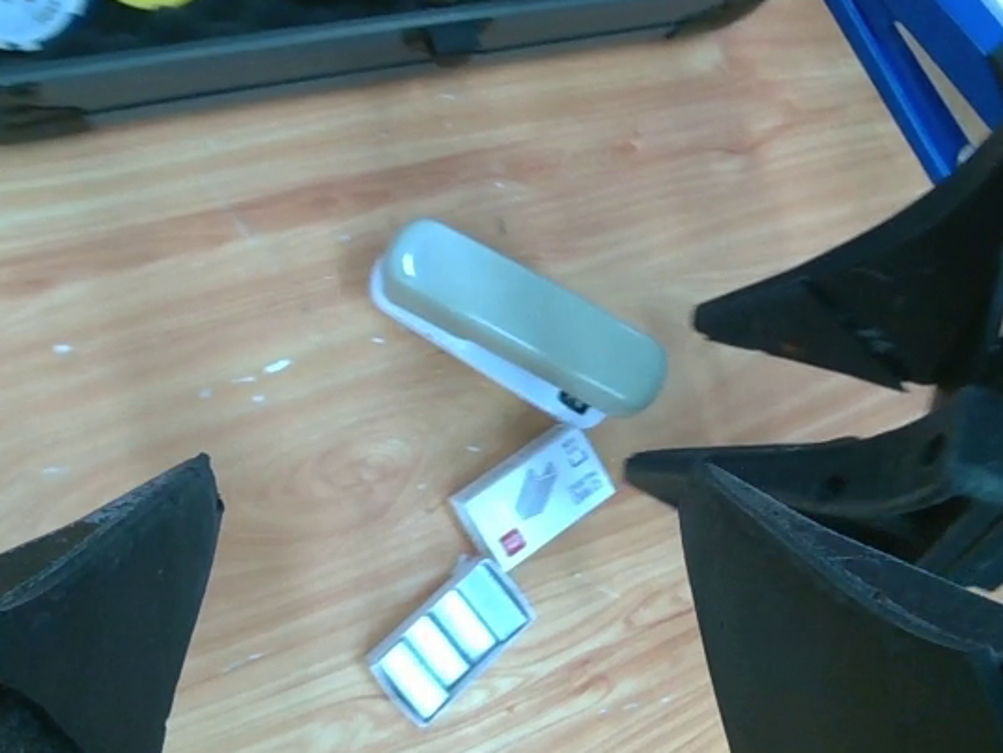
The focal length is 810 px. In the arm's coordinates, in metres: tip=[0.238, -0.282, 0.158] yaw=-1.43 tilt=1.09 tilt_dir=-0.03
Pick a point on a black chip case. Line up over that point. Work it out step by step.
Black chip case: pixel (398, 49)
Going straight down, the gripper lands at: (317, 503)
Gap right in the picture ~ 0.014 m
Gap up in the picture ~ 0.155 m
Picture right, in the arm's axes = (cos(yaw), sin(yaw)) = (cos(-1.43), sin(-1.43)) = (0.140, -0.990)
Picture up, in the arm's axes = (-sin(yaw), cos(yaw)) = (0.990, 0.140)
Move = gap right * picture right + gap up * picture up = 0.014 * (0.140, -0.990) + 0.155 * (0.990, 0.140) = (0.155, 0.008) m
New position = tip + move = (0.238, -0.282) + (0.155, 0.008) = (0.393, -0.274) m
Length of the move = sqrt(0.155**2 + 0.008**2) = 0.155 m
Lined up before the move (within 0.02 m)? 0.155 >= 0.02, so no
